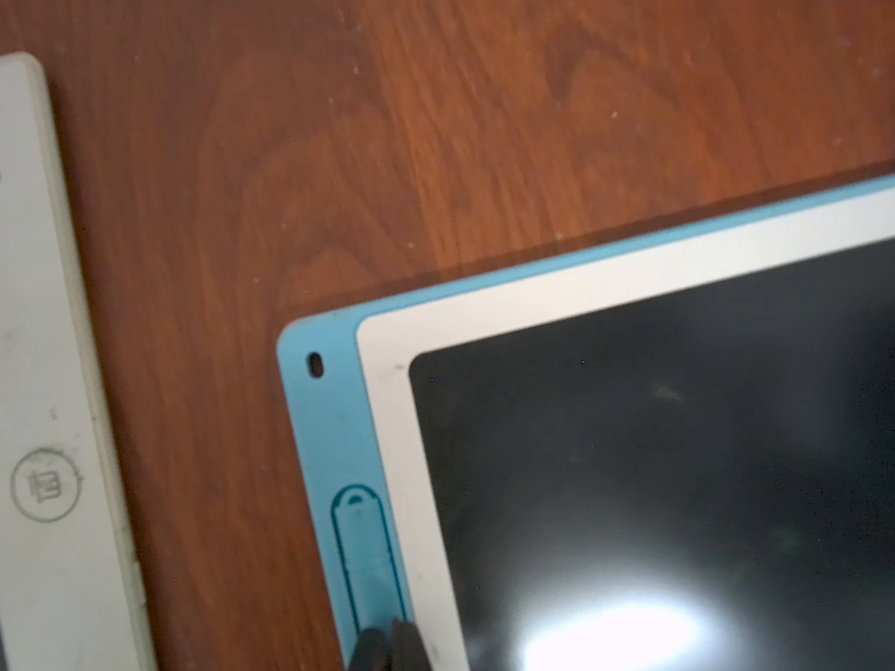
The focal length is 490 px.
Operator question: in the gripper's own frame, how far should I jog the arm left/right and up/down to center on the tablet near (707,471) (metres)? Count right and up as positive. [0.062, 0.027]
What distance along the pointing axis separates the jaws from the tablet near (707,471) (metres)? 0.015
